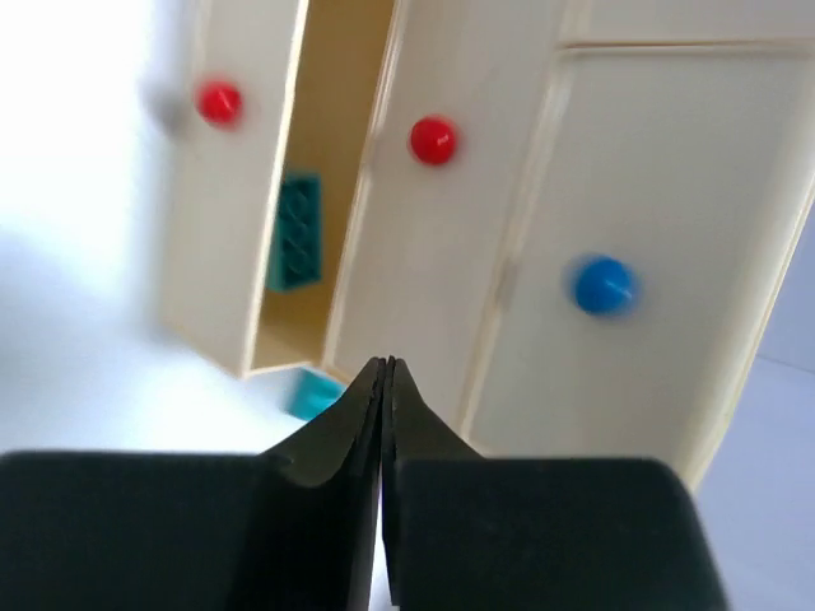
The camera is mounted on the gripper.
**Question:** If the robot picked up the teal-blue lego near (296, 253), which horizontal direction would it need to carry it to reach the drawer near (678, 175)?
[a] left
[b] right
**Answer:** b

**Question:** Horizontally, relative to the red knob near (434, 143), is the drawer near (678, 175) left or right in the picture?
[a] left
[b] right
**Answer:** b

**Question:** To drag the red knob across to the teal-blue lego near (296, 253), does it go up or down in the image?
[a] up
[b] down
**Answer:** b

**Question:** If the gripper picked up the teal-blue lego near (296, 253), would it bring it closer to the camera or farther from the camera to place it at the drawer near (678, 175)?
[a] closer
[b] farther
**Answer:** a

